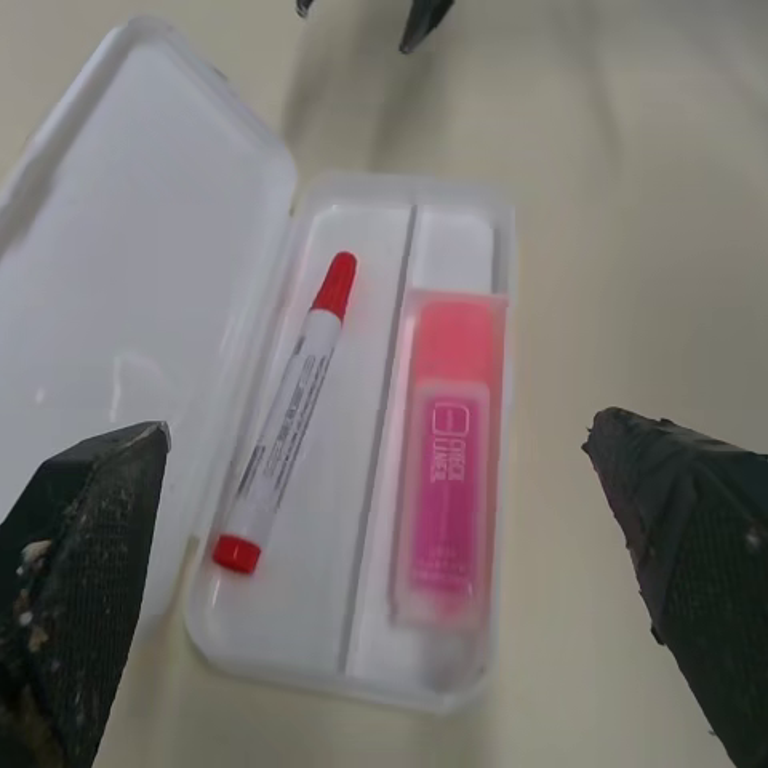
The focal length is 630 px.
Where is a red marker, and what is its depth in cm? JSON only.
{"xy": [263, 484], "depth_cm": 20.0}
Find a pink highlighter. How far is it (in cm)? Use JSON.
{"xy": [448, 480], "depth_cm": 19.4}
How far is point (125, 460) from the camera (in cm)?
8.5
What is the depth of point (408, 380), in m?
0.23
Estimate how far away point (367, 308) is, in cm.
24.5
